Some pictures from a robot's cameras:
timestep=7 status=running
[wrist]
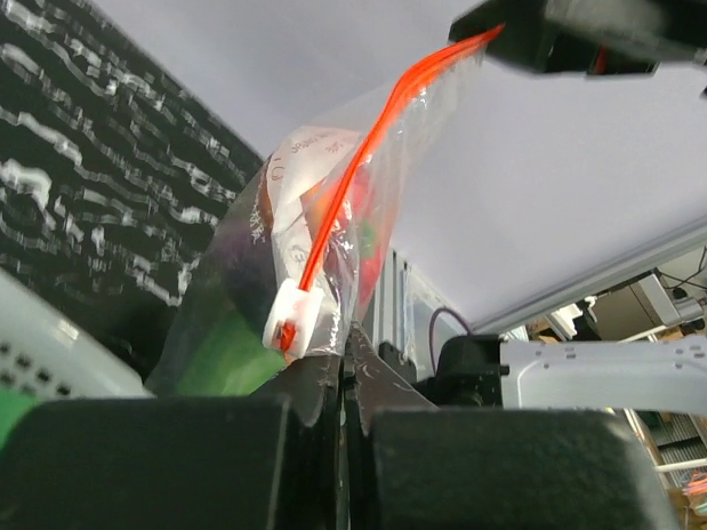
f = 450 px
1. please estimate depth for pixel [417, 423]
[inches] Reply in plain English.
1.3 inches.
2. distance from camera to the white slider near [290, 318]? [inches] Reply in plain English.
About 4.4 inches from the camera.
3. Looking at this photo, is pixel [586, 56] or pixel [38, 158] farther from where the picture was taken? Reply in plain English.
Probably pixel [38, 158].
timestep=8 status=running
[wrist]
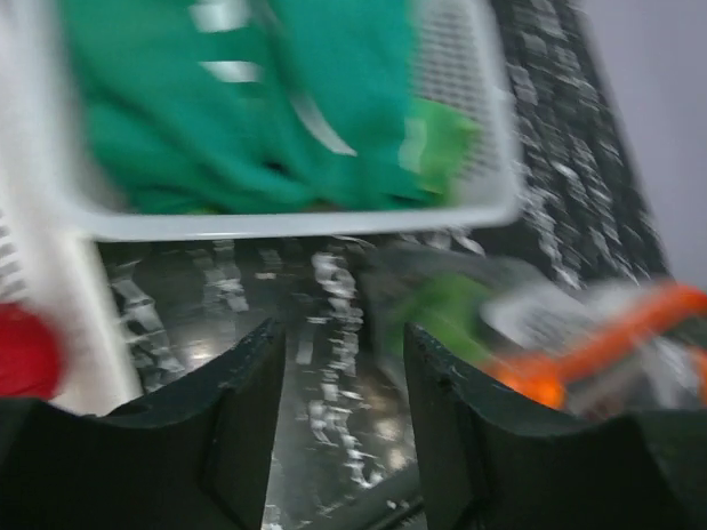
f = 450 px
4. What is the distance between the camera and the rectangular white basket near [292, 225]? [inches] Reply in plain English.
The depth is 10.7 inches.
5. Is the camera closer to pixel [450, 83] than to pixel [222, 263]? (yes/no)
No.
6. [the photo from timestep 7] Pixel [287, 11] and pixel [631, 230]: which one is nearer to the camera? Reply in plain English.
pixel [287, 11]
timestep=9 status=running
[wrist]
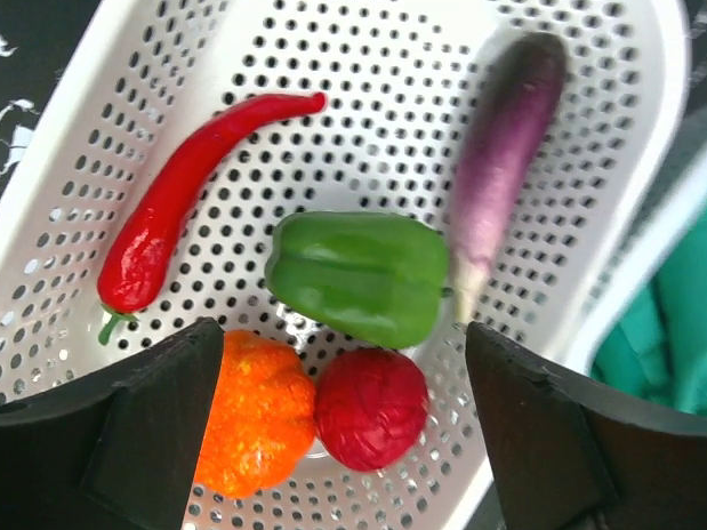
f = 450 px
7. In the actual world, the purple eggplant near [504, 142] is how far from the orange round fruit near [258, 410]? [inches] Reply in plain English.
About 7.6 inches, straight-line.
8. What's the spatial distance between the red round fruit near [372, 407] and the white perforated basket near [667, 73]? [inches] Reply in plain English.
Around 8.7 inches.
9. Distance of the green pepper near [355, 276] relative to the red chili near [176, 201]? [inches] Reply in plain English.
Roughly 3.8 inches in a straight line.
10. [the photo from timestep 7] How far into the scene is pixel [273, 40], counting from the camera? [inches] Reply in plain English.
The camera is 21.4 inches from pixel [273, 40].
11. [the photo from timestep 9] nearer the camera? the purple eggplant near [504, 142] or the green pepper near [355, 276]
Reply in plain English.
Closer: the green pepper
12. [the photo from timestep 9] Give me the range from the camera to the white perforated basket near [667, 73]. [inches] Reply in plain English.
About 8.7 inches.
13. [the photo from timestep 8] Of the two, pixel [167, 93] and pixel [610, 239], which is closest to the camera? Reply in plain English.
Pixel [167, 93] is nearer the lens.
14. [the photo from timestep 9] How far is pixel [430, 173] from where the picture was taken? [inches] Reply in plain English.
Somewhere near 11.1 inches.
